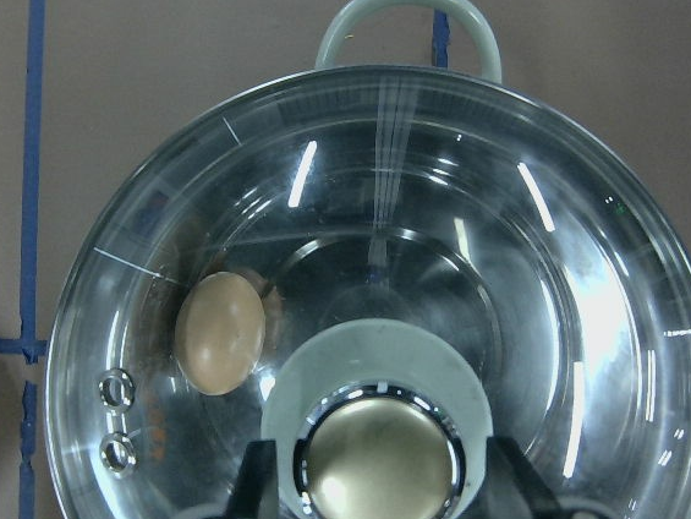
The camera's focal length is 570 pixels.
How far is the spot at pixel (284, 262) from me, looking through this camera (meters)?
0.280 m
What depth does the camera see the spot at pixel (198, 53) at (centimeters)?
33.5 cm
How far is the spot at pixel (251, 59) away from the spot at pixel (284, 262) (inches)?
5.3 in
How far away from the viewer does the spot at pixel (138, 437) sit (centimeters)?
22.5 cm
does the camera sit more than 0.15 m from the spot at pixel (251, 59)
Yep
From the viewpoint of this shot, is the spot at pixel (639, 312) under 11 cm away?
Nope
